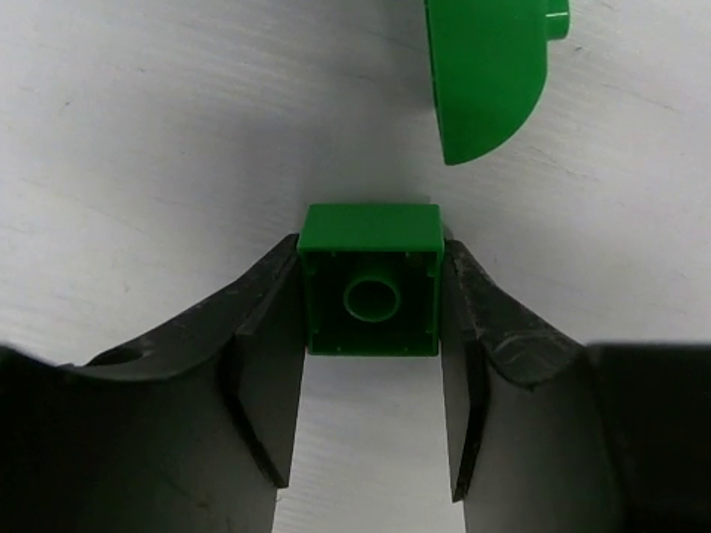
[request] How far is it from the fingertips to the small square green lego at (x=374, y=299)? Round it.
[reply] 2cm.
